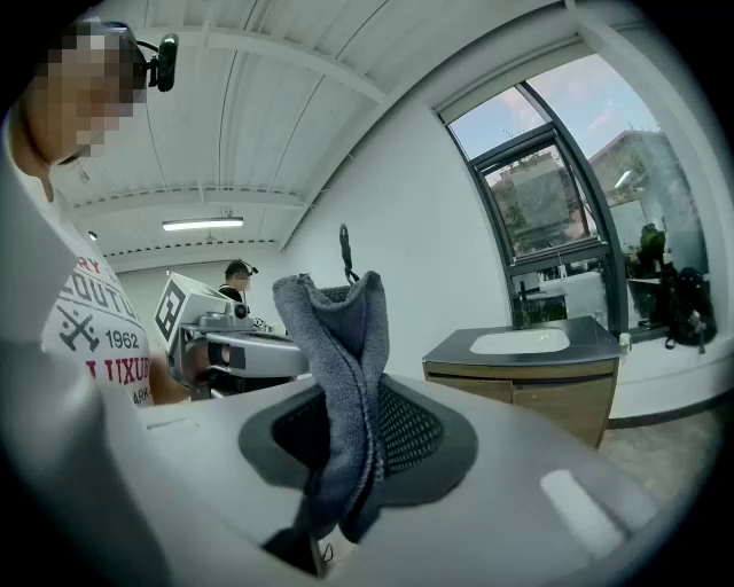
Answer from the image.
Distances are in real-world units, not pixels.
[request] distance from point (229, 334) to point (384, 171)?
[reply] 184.0cm.
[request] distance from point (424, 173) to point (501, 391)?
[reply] 149.3cm.
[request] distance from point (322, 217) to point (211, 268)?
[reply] 313.4cm.
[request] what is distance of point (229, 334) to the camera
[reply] 14.4cm.
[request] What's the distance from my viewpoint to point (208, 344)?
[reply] 12.7cm.
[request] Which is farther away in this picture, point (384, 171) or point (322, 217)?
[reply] Point (322, 217).
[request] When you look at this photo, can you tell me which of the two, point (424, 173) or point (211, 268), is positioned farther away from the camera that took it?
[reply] Point (211, 268).
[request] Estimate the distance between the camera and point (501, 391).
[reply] 50.7cm.
